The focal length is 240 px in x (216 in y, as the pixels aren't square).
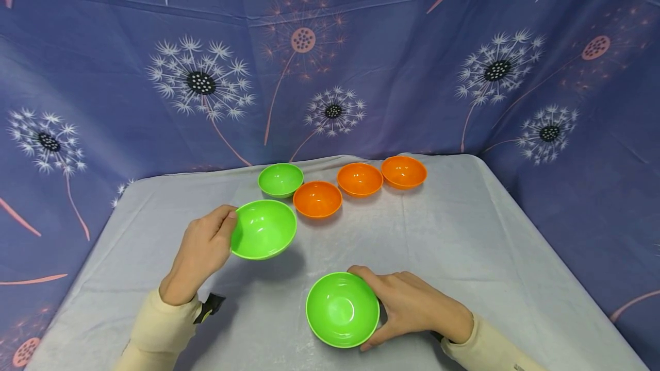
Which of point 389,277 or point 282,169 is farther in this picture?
point 282,169

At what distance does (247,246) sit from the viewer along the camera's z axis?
0.405 meters

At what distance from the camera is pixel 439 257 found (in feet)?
1.680

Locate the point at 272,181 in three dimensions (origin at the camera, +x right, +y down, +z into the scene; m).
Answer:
(-0.132, -0.014, 0.608)

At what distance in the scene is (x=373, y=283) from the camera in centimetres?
35.9

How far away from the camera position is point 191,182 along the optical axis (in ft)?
2.141

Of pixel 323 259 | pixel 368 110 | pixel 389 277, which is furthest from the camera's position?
pixel 368 110

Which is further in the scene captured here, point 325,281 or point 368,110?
point 368,110

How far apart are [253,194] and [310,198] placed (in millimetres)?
157

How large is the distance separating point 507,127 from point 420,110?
0.920 feet

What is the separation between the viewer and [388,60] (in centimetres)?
47.3

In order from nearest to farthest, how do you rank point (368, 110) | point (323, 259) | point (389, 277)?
point (389, 277)
point (323, 259)
point (368, 110)

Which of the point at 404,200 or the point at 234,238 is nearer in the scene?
the point at 234,238

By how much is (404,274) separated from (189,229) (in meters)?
0.342

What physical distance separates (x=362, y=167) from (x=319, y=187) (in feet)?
0.428

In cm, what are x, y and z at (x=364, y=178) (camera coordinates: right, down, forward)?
(10.4, -2.0, 62.0)

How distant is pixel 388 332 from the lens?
0.339 meters

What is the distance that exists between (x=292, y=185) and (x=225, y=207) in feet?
0.859

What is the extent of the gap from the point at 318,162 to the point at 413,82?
0.319m

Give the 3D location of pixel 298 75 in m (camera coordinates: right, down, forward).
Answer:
(-0.049, -0.236, 0.463)

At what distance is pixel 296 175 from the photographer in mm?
626

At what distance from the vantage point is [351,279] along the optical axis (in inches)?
15.65

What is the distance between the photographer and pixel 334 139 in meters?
0.641
